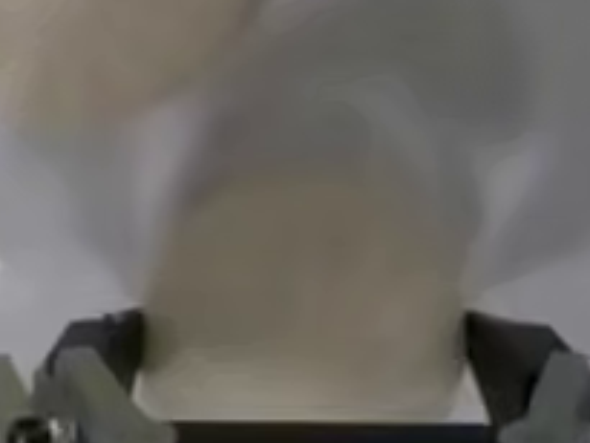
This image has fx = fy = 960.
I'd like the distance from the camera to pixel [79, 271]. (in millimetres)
Approx. 240 mm
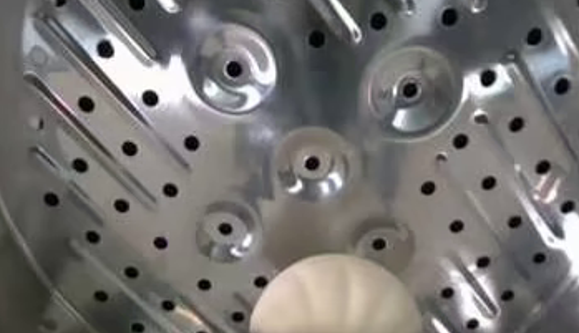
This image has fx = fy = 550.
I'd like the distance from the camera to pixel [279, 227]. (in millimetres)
Approx. 253 mm
